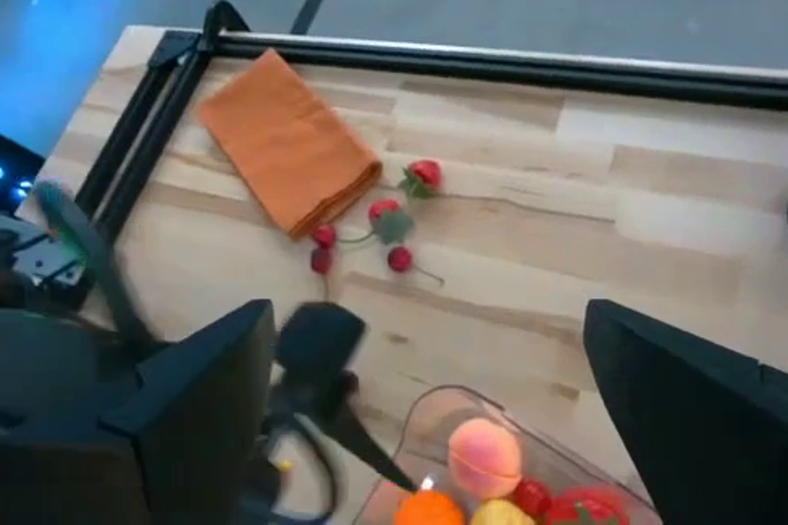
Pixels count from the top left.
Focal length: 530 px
fingertip distance (the small red toy strawberry seen at <323, 236>): 16 inches.
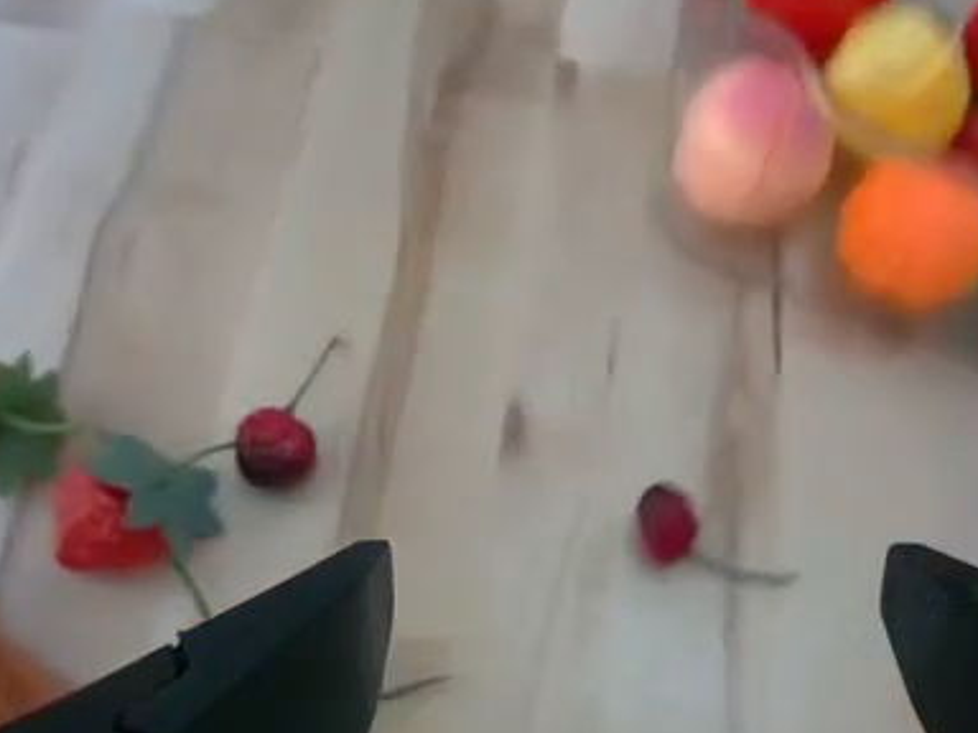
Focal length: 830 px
fingertip distance (the red strawberry seen at <98, 543>): 7 inches.
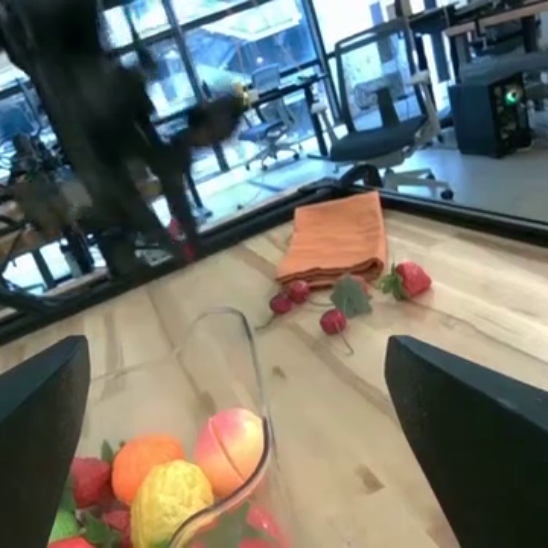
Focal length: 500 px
fingertip distance (the lemon seen at <174, 495>): 8 inches.
